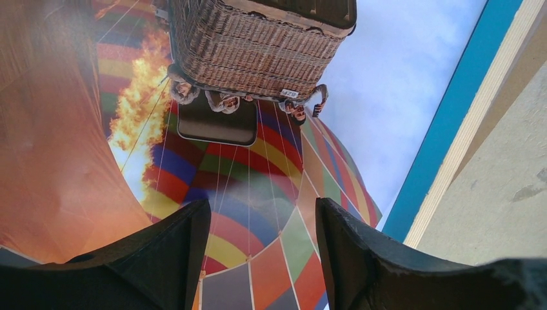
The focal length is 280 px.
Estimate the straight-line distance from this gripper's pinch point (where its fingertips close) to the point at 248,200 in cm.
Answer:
2.1

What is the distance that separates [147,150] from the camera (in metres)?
0.142

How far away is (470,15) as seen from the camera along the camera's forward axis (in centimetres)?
16.4

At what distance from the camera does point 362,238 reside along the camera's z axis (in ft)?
0.292

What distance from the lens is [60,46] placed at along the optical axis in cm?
11.8

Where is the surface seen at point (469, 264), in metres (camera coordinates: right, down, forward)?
(0.179, 0.099, 0.254)

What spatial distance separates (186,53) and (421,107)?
14.5 cm

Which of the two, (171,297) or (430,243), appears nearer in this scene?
(171,297)

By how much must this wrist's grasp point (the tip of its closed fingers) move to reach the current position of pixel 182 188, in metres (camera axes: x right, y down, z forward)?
(-0.045, -0.008, 0.005)

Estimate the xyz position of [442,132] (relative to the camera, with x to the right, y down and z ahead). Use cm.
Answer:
(10.5, -1.6, 17.5)

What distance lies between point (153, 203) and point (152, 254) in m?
0.078

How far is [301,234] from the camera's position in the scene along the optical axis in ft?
0.608

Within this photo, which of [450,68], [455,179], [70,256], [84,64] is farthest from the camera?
[455,179]

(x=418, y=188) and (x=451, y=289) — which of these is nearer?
(x=451, y=289)

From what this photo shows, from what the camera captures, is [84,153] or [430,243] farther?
[430,243]

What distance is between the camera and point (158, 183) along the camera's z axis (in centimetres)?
14.9

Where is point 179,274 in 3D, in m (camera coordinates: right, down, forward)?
(-0.037, 0.044, 0.103)

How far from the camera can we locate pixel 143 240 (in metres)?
0.086

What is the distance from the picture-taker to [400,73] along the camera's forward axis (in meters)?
0.165

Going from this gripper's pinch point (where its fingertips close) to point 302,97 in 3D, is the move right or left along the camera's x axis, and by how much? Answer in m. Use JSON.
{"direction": "right", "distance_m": 0.021}

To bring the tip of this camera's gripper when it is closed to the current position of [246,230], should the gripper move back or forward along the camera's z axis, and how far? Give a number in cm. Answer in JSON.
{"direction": "forward", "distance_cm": 2.5}

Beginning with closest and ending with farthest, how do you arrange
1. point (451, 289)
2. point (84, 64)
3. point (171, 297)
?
point (451, 289) → point (171, 297) → point (84, 64)

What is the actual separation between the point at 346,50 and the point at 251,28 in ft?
0.174

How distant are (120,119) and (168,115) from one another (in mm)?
22

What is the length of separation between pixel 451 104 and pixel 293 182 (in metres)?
0.110

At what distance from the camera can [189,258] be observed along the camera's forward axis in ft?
0.372

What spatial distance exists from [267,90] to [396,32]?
0.081m
